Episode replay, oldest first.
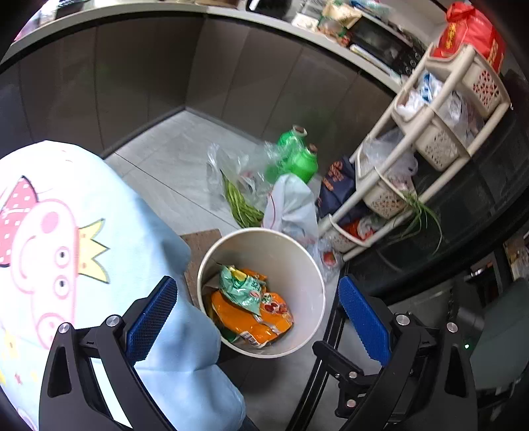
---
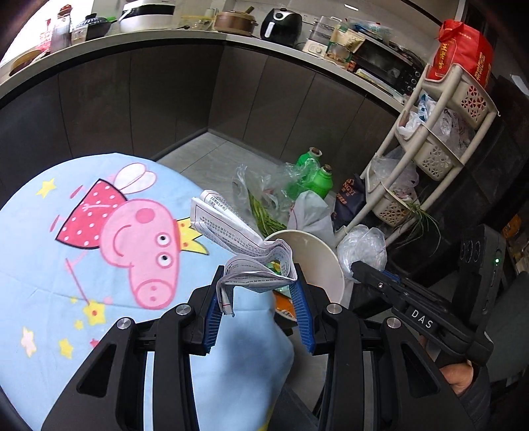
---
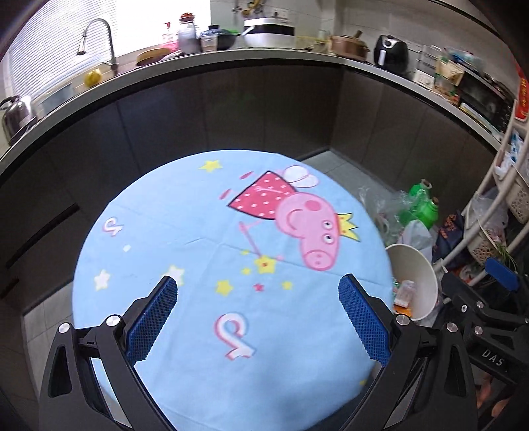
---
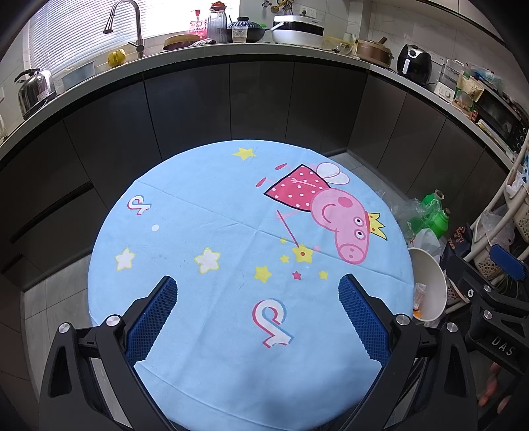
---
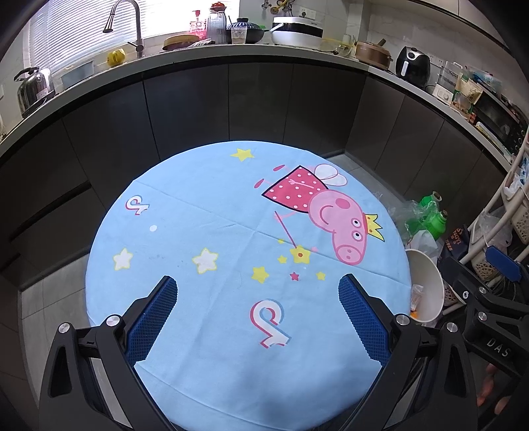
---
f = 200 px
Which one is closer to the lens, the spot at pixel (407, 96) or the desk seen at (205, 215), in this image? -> desk seen at (205, 215)
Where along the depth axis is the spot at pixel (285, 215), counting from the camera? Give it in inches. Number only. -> 13.1
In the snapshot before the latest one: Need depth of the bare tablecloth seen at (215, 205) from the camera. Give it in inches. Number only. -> 13.3
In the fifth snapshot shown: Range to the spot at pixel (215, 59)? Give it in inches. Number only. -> 22.9
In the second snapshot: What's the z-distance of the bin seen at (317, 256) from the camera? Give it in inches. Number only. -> 17.6
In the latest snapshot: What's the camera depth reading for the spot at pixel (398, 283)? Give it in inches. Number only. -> 10.2
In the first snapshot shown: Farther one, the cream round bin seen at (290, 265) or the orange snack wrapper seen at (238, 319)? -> cream round bin
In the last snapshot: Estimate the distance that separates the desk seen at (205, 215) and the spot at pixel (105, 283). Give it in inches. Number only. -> 7.9
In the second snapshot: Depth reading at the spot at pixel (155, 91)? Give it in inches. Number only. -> 29.9
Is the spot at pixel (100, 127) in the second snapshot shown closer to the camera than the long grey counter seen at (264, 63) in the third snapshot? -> Yes
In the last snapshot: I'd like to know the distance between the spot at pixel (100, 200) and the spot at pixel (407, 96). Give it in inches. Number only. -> 70.3
